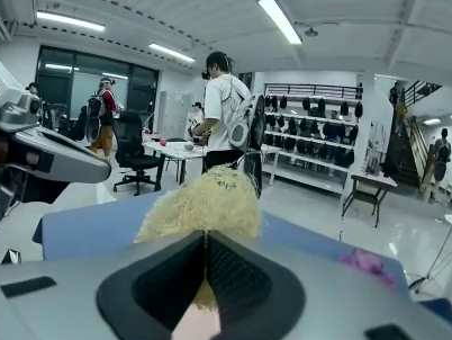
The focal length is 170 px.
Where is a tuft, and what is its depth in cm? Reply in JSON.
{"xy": [202, 202], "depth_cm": 12.0}
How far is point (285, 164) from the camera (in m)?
3.606
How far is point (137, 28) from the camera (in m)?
2.859
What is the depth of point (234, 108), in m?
1.177
